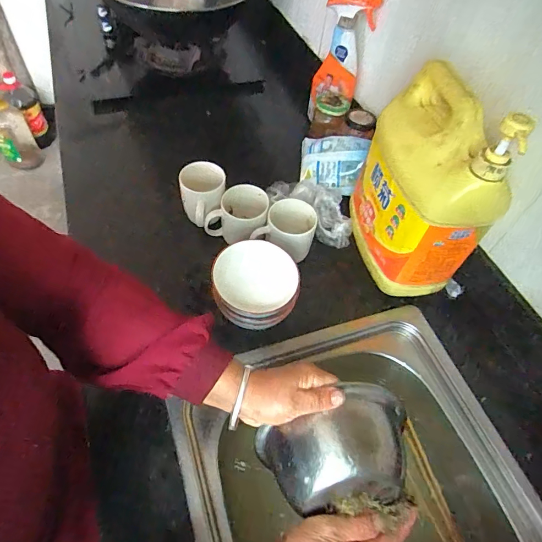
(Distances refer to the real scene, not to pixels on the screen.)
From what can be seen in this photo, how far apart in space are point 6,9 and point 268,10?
1.209 m

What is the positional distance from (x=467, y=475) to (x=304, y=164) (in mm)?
555

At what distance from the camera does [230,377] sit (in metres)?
0.379

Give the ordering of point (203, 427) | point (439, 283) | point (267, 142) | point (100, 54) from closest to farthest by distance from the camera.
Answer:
point (203, 427) < point (439, 283) < point (267, 142) < point (100, 54)

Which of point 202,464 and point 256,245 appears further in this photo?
point 256,245

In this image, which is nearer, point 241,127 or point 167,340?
point 167,340

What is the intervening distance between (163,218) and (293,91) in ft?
1.757

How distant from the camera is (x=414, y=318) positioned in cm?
59.2

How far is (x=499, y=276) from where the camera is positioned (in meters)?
0.564

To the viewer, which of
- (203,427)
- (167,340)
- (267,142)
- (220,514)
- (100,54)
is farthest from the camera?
(100,54)

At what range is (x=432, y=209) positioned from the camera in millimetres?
457

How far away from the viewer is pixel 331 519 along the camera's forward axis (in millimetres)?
363

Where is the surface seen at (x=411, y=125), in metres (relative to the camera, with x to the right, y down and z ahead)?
(0.181, -0.189, 0.502)

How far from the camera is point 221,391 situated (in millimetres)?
381

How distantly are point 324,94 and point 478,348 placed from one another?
21.85 inches

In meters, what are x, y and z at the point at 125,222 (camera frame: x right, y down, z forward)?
(-0.255, -0.086, 0.667)

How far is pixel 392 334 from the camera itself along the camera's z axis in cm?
58.6

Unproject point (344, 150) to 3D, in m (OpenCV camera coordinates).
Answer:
(0.132, -0.220, 0.701)

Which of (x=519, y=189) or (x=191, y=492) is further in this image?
(x=519, y=189)

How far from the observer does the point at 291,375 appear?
1.258 feet

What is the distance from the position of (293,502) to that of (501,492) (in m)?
0.276

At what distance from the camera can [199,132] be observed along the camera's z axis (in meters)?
0.845

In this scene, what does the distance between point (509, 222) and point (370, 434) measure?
351 millimetres
